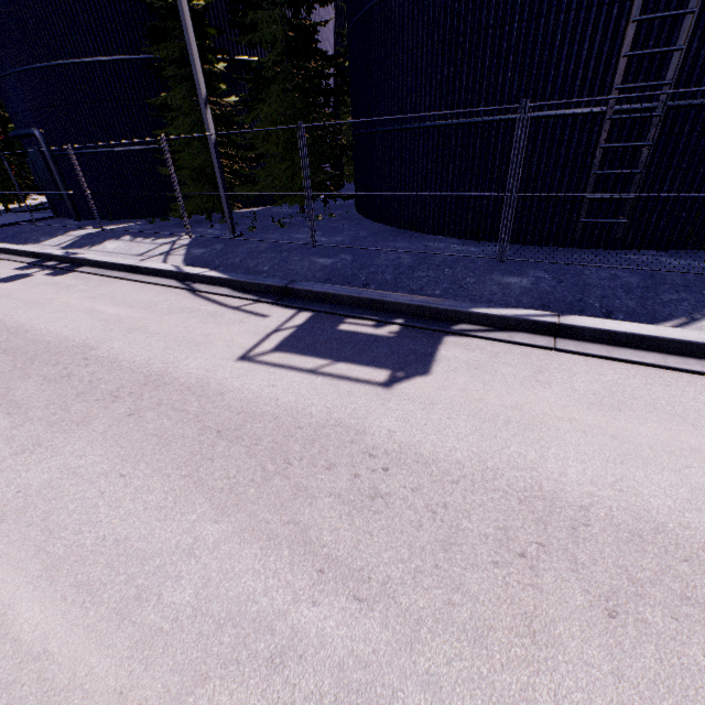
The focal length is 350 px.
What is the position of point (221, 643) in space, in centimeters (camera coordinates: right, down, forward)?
(-85, 190, 229)

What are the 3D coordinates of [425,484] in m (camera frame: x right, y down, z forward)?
(0.68, 1.22, 3.27)

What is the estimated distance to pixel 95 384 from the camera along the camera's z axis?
16.4 ft

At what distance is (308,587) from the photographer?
2.55 meters

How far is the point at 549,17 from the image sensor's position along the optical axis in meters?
7.35

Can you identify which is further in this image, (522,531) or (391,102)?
(391,102)

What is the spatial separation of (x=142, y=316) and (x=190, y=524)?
5.35m

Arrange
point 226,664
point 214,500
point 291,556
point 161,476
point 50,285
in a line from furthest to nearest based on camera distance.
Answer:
point 50,285
point 161,476
point 214,500
point 291,556
point 226,664

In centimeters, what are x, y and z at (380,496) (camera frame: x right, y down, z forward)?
(25, 130, 318)

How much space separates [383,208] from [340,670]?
12697 mm

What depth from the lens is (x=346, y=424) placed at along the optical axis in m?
4.02

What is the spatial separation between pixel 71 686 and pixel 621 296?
8632 millimetres

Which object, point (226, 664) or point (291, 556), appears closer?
point (226, 664)

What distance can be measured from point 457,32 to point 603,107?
3840 millimetres

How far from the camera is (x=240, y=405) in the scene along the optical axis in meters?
4.41

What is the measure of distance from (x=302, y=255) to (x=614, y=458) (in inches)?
335

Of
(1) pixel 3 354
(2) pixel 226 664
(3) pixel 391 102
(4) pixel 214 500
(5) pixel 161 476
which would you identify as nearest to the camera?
(2) pixel 226 664

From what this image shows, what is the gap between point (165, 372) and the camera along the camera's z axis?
5176mm

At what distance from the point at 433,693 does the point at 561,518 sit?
64.7 inches

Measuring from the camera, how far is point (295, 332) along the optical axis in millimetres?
6086

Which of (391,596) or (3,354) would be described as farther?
(3,354)

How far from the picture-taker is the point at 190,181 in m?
14.4

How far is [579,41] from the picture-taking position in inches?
287
